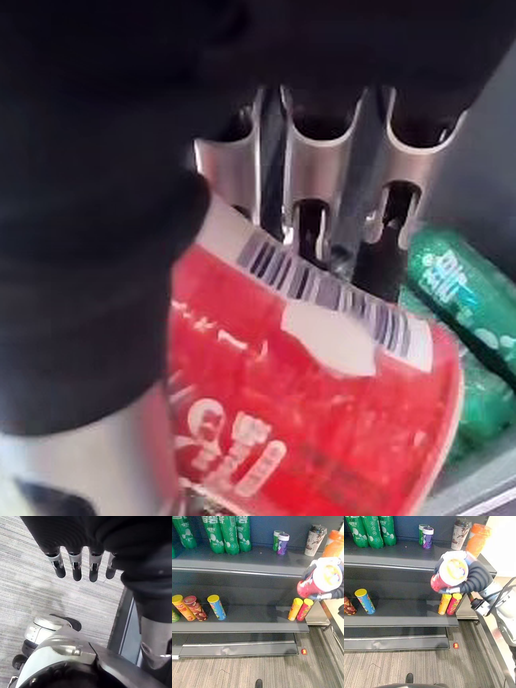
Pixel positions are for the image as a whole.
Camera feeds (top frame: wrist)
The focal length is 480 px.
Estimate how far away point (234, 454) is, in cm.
8.8
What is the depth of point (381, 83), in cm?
7.4
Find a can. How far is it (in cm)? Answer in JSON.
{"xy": [303, 419], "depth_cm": 8.6}
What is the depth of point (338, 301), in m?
0.10
